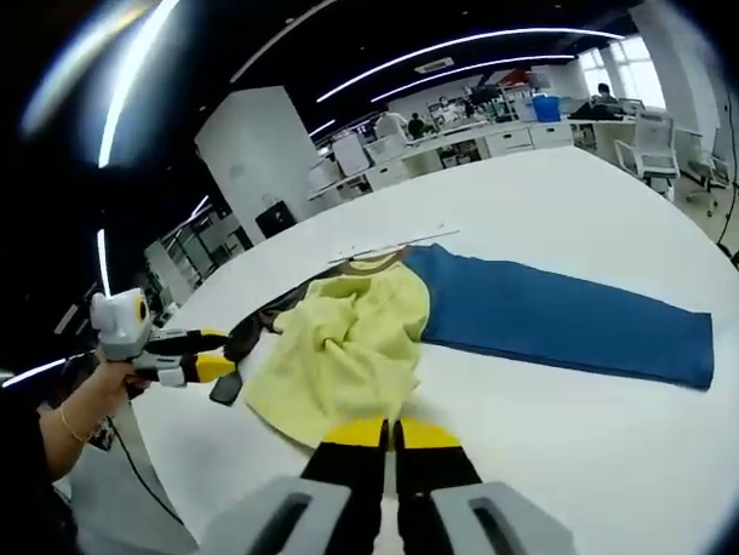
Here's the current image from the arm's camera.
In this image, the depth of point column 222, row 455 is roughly 0.22 m.
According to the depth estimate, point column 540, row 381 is 0.15 m from the camera.
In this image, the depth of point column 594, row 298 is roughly 0.18 m.
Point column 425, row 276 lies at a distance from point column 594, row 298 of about 0.21 m.
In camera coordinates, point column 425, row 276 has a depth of 0.33 m.
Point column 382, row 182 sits 2.27 m from the camera.
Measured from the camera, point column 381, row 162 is 2.23 m away.
